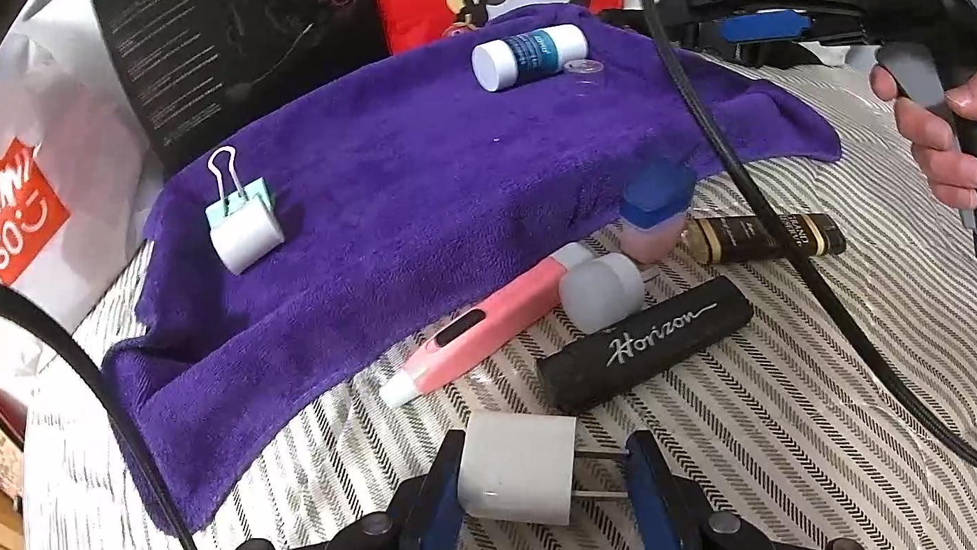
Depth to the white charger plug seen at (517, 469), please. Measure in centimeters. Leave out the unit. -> 9.9
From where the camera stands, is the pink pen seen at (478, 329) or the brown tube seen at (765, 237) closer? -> pink pen
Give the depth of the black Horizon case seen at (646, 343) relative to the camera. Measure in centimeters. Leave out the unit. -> 13.5
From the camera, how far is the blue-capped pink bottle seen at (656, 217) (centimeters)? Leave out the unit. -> 14.4
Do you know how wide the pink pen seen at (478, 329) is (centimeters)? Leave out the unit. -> 1.6
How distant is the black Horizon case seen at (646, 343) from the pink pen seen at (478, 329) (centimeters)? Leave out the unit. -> 5.4
